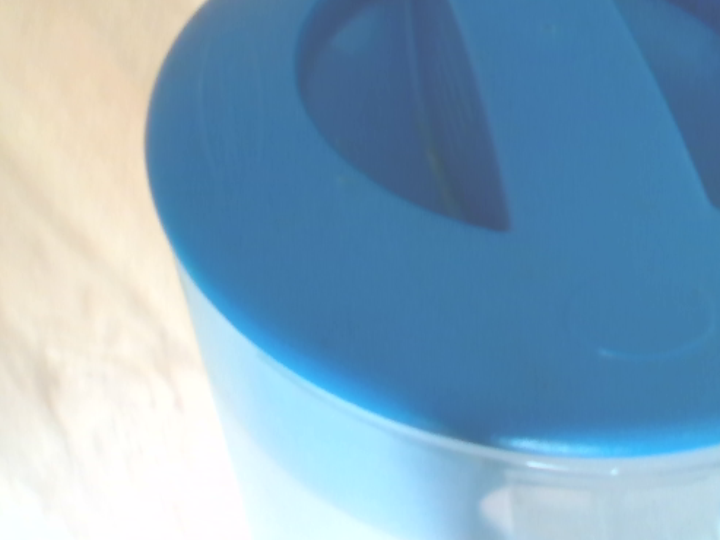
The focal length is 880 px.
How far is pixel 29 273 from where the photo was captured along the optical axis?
387mm

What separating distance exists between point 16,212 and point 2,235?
0.042ft

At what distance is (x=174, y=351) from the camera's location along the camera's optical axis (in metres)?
0.416

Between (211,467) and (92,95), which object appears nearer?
(92,95)

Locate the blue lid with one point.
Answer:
(485, 181)

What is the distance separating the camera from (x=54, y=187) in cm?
37.3

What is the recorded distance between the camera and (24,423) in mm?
418

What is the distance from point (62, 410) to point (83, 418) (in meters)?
0.011

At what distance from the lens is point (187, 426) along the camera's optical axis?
43.4cm

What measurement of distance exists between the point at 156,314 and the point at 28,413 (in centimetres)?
7.8

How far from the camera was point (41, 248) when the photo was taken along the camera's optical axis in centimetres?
38.4

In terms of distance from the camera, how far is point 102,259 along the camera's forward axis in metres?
0.390

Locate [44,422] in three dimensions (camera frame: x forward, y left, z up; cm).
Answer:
(41.9, 14.8, -7.2)

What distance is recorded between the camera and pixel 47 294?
393mm

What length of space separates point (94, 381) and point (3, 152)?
0.379 ft

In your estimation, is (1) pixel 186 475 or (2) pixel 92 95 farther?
(1) pixel 186 475

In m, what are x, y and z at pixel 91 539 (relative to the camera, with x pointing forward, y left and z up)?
(0.452, 0.135, -0.135)
